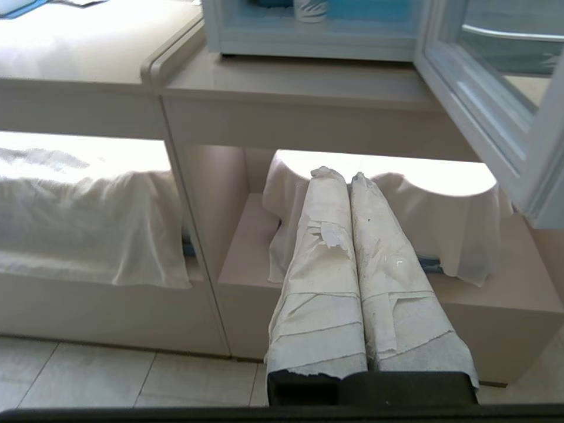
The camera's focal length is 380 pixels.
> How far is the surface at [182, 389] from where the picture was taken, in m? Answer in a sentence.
The surface at [182, 389] is at a depth of 1.144 m.
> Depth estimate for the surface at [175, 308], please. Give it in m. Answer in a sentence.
In this image, the depth of the surface at [175, 308] is roughly 1.027 m.
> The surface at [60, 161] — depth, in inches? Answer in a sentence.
The depth of the surface at [60, 161] is 38.7 in.
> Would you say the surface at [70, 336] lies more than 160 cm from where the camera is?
no
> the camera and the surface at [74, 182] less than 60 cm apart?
no
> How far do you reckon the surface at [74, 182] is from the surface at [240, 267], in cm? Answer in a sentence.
The vector from the surface at [74, 182] to the surface at [240, 267] has a length of 43.9 cm.
